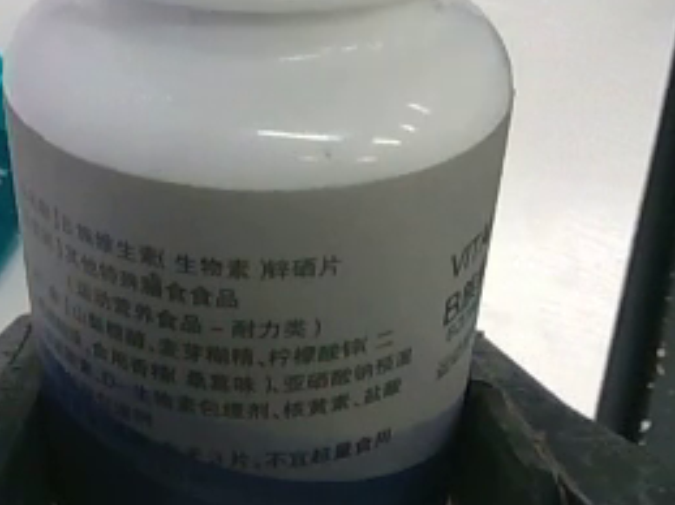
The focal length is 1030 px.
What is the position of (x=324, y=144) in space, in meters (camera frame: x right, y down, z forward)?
(-0.001, -0.009, 0.085)

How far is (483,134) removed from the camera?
9.5 centimetres

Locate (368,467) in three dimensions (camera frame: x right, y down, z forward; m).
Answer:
(0.003, 0.022, 0.106)

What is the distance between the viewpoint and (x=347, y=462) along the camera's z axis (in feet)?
0.342

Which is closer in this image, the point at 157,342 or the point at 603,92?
the point at 157,342

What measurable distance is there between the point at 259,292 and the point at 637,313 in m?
0.368

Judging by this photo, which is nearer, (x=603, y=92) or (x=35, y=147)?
(x=35, y=147)

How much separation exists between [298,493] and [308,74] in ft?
0.142

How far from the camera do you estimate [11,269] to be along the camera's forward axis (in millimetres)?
399

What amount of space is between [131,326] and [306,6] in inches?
1.32

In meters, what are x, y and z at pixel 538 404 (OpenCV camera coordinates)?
(0.021, 0.016, 0.110)

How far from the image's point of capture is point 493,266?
0.427 metres

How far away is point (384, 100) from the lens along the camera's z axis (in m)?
0.088

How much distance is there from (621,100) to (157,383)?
39.5 cm

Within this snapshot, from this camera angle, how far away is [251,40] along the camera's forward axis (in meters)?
0.084

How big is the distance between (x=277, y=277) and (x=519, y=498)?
3.1 cm

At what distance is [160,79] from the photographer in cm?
8.4

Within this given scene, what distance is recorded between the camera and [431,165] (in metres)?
0.090

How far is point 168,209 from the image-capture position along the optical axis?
86 mm

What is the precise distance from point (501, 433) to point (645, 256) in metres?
0.356
